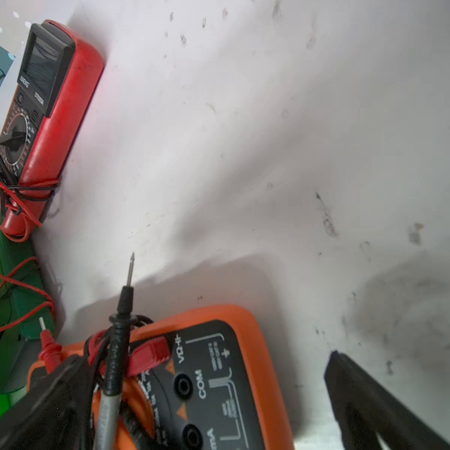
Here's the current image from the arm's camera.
### The red multimeter at pixel x=62, y=64 stays put; if you carried the orange multimeter at pixel x=207, y=400 there, would you move it right or left across the image?
left

### With respect to the camera, is the red multimeter at pixel x=62, y=64 moved farther or closer when it's brought to the orange multimeter at pixel x=207, y=400?
closer

### For moving the orange multimeter at pixel x=207, y=400 to the red multimeter at pixel x=62, y=64, state the direction in the image: up or down.
up

